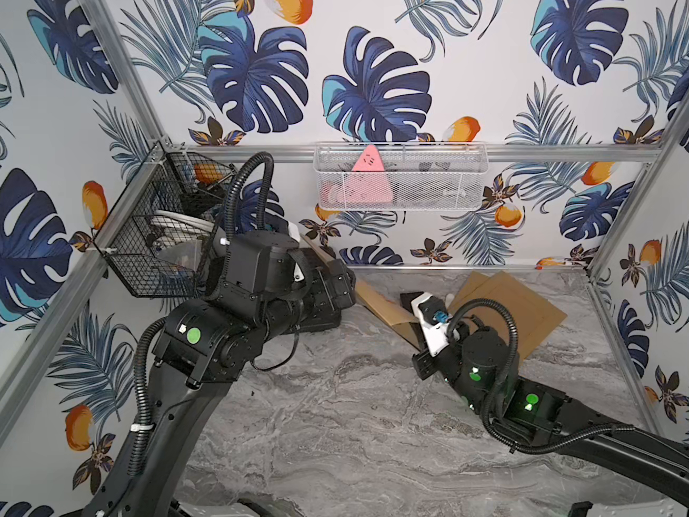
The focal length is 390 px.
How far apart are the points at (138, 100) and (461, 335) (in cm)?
84.3
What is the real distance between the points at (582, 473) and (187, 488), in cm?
85.0
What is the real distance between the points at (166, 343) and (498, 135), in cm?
86.5
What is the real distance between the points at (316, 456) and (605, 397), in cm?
70.7
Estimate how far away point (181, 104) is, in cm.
87.1
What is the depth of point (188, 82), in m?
0.84
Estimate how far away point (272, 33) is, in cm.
77.4
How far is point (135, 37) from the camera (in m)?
0.78
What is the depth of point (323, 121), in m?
0.91
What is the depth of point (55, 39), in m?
0.66
